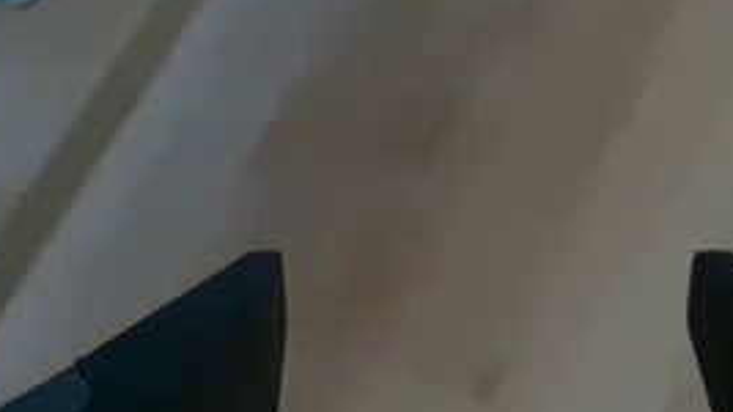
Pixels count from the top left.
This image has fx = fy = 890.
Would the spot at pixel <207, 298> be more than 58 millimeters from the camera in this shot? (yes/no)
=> Yes
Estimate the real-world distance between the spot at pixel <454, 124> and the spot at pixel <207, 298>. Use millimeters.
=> Around 241 millimeters
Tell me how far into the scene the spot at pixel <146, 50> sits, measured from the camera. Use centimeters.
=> Around 19.3 centimeters
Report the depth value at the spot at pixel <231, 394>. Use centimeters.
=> Around 8.7 centimeters
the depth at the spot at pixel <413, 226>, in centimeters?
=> Around 31.5 centimeters
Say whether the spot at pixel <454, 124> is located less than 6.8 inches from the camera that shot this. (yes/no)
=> No
